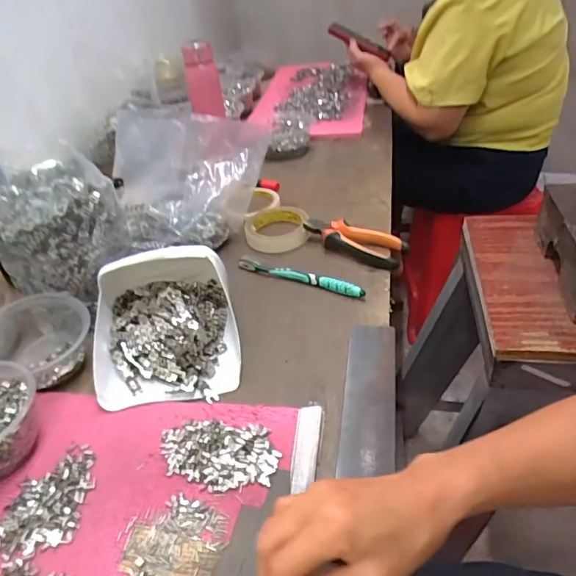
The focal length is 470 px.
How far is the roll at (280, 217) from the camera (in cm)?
71.6
